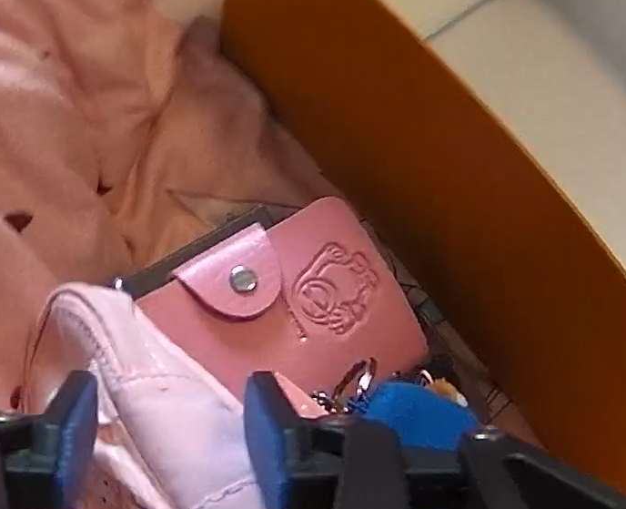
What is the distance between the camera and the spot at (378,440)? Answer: 95 millimeters
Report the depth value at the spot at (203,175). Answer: 300 millimeters
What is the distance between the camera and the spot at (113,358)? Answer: 158 millimeters
